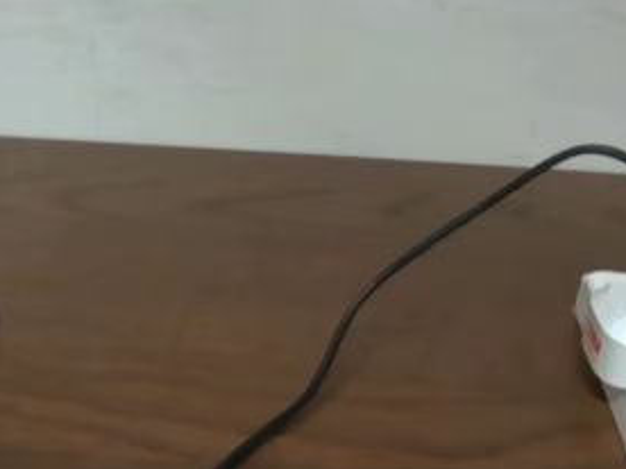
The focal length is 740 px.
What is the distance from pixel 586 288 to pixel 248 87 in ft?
1.089

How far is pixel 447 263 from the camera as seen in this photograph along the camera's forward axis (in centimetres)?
46.8

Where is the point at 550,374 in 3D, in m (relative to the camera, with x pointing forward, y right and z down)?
(0.371, 0.123, 0.073)

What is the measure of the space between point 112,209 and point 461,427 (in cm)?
30.8

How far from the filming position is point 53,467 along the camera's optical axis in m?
0.318

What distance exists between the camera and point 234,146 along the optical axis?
24.86 inches

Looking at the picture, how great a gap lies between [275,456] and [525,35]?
39.4 cm

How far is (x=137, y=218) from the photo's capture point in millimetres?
521

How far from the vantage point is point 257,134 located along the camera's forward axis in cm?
62.5

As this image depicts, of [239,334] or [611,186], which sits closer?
[239,334]

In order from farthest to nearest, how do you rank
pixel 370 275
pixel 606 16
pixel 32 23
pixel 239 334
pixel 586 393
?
pixel 32 23 → pixel 606 16 → pixel 370 275 → pixel 239 334 → pixel 586 393

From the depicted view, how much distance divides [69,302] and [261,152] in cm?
24.5

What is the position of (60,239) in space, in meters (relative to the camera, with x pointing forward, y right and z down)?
(0.494, -0.166, 0.004)

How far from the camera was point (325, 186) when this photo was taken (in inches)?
22.37

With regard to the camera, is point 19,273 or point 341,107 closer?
point 19,273

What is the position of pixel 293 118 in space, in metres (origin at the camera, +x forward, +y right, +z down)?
(0.616, -0.015, -0.095)

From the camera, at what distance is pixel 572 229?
1.670 feet

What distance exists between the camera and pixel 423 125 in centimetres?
60.8

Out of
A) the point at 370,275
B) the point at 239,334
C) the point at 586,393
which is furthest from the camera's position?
the point at 370,275

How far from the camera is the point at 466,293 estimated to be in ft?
1.438

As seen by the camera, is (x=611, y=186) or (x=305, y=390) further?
(x=611, y=186)

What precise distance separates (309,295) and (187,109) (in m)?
0.252
